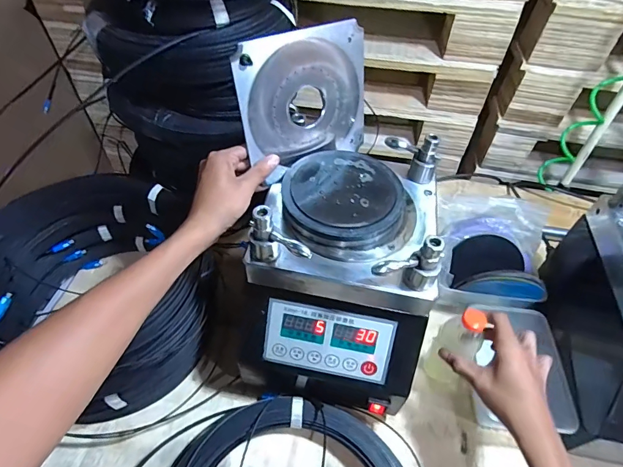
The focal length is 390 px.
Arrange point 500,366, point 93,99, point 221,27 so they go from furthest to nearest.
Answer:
point 93,99 > point 221,27 > point 500,366

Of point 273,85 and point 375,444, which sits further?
point 375,444

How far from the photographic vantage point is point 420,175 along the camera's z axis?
0.52m

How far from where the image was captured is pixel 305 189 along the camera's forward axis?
18.52 inches

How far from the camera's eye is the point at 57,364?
0.29 m

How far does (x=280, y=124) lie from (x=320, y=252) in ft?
0.55

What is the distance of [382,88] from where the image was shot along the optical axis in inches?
39.77

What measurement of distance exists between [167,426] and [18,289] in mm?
311

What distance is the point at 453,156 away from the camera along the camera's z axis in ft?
3.30

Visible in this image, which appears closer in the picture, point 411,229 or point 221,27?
point 411,229

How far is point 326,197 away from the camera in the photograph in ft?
1.52

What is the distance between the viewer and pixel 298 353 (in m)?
0.48

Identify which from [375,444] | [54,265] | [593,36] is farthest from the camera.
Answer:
[593,36]

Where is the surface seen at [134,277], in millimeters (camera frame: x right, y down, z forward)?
(-161, 40, 353)

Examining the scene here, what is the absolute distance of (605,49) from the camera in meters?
0.74

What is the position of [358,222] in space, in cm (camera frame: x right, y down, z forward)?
(5.3, -1.2, 43.8)

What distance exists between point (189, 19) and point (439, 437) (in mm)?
680

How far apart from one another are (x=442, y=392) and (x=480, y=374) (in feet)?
0.49

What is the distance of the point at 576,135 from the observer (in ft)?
2.84

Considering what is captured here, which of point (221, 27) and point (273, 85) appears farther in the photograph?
point (221, 27)

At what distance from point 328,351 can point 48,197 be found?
0.46m

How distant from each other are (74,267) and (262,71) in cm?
49.0

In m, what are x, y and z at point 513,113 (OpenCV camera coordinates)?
(0.449, -0.267, 0.860)
